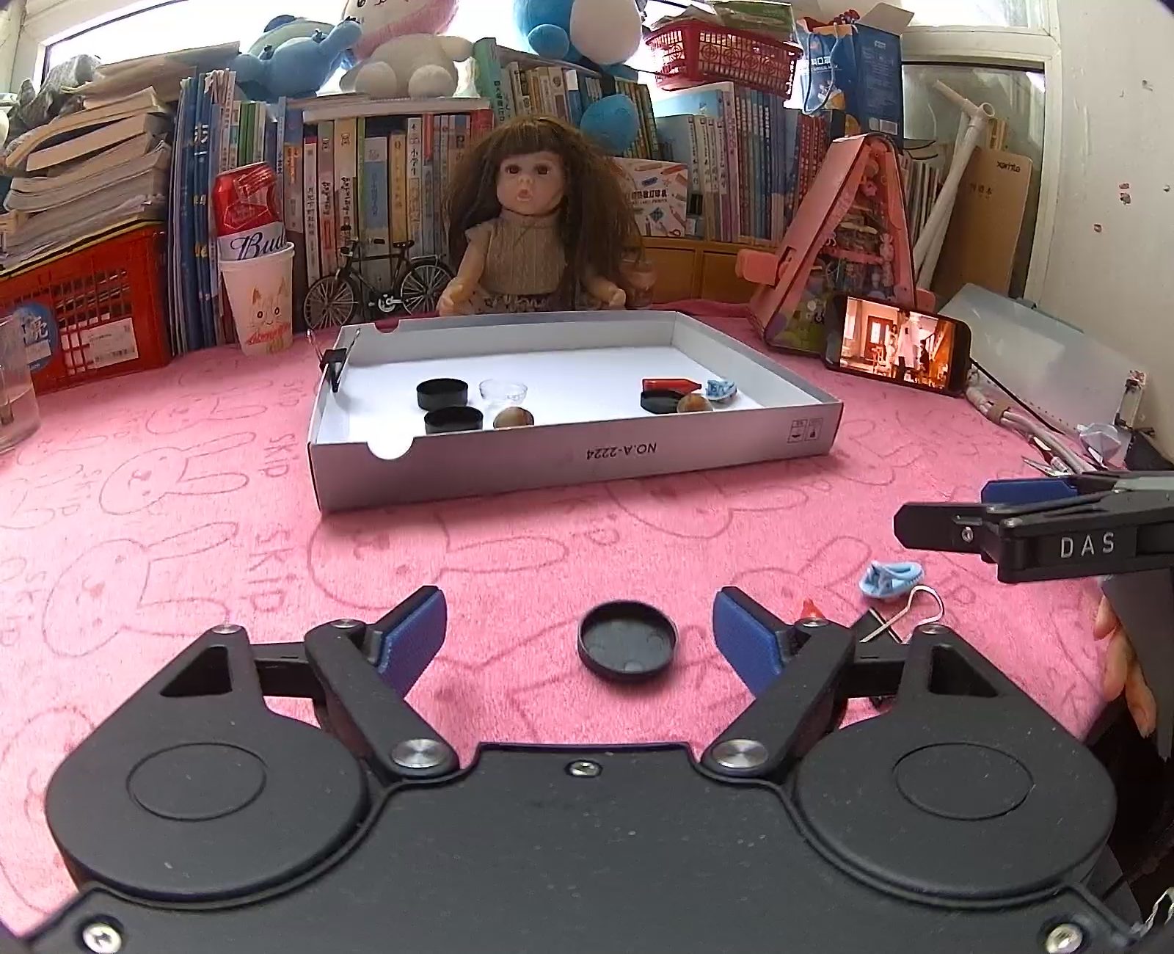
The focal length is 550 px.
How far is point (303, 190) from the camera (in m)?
0.475
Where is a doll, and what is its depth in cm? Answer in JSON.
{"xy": [544, 233], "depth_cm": 50.2}
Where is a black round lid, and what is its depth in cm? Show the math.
Pixel: (625, 637)
Opposite edges: (577, 641), (676, 641)
Apparent size = 676 - 577 = 99 px
Physical size: about 3.4 cm
Depth = focal length * physical size / apparent size = 550 * 3.4 / 99 = 18.9 cm
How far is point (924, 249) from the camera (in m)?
0.668
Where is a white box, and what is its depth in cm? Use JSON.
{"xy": [580, 365], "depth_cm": 44.0}
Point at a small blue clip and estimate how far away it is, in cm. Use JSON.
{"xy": [886, 581], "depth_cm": 20.1}
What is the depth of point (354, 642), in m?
0.094
